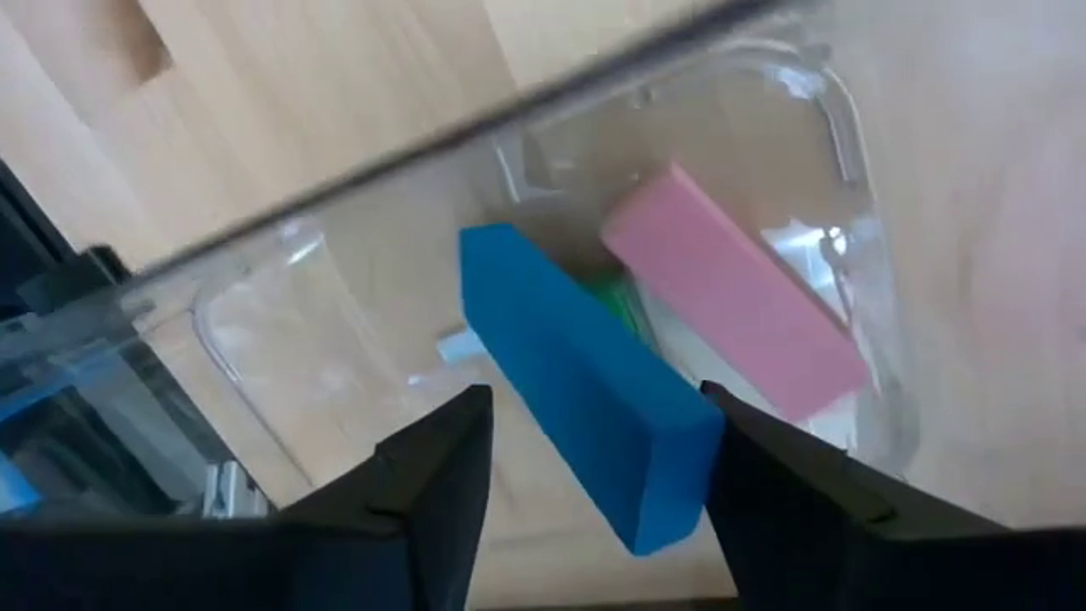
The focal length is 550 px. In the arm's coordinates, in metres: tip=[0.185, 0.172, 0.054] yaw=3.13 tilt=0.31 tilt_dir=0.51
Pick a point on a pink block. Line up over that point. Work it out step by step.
Pink block: pixel (728, 297)
Spot straight below the gripper: (636, 280)
Gap right in the image: about 0.024 m
Gap up in the image: about 0.005 m (measured parallel to the ground, though from here the point appears below the landing spot)
Image right, in the arm's axes = (cos(yaw), sin(yaw)) = (cos(3.13), sin(3.13)) = (-1.000, 0.012)
Image up, in the arm's axes = (-sin(yaw), cos(yaw)) = (-0.012, -1.000)
Move = gap right * image right + gap up * image up = 0.024 * (-1.000, 0.012) + 0.005 * (-0.012, -1.000) = (-0.024, -0.005) m
Goal = tip + move = (0.185, 0.172) + (-0.024, -0.005) = (0.161, 0.167) m
Distance to move = sqrt((-0.024)^2 + (-0.005)^2) = 0.025 m
Already lined up (within 0.02 m)? 0.025 >= 0.02, so no
